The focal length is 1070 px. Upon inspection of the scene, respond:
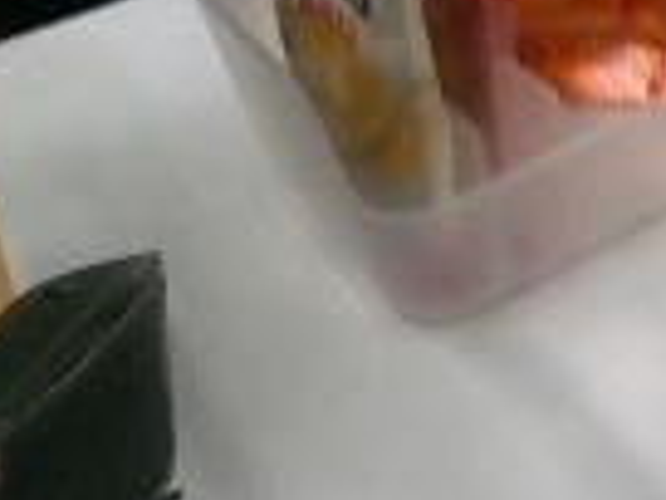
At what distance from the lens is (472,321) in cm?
32.7

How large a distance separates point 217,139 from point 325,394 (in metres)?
0.160

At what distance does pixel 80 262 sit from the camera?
0.403 m

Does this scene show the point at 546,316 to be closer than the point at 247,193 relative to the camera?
Yes

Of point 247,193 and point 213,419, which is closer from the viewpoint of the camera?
point 213,419

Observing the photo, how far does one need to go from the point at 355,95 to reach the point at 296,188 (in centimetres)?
9.0

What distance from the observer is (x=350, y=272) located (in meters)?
0.361

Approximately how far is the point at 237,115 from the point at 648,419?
24.0cm

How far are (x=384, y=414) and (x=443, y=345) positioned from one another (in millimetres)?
30

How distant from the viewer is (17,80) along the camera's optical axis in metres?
0.530

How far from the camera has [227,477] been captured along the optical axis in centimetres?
30.4

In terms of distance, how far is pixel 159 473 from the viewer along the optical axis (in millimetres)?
86

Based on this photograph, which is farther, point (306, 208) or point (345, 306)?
point (306, 208)

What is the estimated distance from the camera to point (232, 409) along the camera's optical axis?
325mm

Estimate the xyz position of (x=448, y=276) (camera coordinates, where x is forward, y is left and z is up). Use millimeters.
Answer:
(312, -34, -8)

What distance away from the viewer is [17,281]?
404mm

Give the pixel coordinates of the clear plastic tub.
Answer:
(648, 169)

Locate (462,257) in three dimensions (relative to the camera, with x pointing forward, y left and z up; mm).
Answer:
(306, -38, -2)
